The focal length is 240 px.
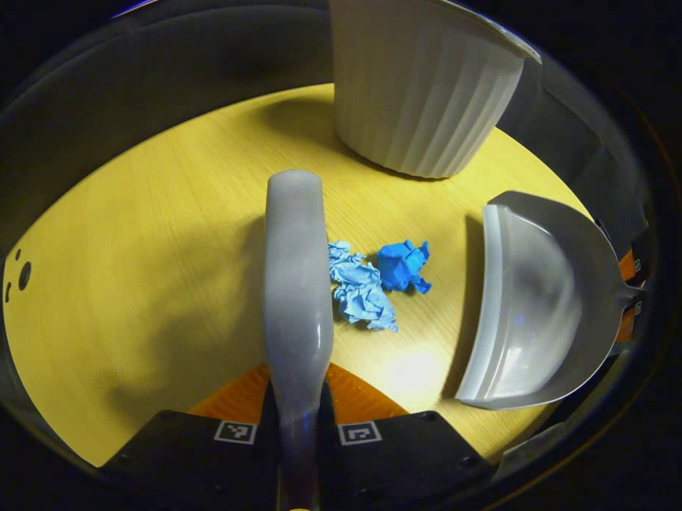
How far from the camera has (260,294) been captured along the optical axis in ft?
0.52

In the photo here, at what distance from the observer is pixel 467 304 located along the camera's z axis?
17.9 centimetres

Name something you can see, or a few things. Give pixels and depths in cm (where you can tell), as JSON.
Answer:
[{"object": "crumpled blue paper trash", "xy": [372, 279], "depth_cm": 16.1}, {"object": "yellow wood-grain desktop", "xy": [137, 283], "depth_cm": 14.0}, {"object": "grey plastic dustpan", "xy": [536, 305]}, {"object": "small grey plastic broom", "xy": [295, 283], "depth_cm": 10.8}, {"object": "white ribbed plastic garbage bin", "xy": [419, 83]}]

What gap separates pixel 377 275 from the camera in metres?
0.16

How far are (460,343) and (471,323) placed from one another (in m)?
0.02

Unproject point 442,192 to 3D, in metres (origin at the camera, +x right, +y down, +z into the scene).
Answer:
(0.115, -0.077, 0.235)

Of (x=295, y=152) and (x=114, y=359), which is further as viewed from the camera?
(x=295, y=152)

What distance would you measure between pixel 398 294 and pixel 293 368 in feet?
0.34

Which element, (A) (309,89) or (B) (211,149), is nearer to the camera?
(B) (211,149)

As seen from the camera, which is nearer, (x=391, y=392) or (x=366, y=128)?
(x=391, y=392)

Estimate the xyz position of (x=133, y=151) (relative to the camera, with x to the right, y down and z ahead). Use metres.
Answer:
(-0.283, -0.174, 0.205)

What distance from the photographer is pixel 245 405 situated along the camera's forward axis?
81 mm

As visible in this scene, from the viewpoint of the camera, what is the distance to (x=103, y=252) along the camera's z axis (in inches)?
5.62

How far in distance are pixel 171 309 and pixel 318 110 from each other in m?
0.34

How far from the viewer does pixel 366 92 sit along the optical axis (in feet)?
0.54

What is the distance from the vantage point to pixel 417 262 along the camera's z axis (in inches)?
6.64

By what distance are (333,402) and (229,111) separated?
39.7 centimetres

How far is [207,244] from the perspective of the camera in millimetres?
167
